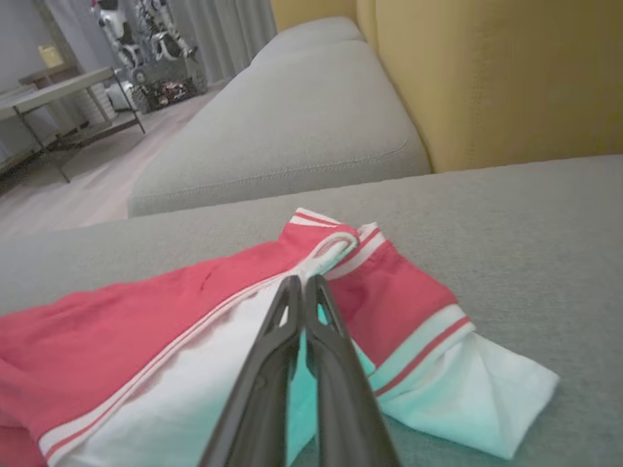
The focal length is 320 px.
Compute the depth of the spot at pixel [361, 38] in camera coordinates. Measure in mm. 1491
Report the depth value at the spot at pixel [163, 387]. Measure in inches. 5.0
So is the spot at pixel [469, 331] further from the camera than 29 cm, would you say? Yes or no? no
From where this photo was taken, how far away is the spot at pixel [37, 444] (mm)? 124
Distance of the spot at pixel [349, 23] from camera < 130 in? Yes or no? yes
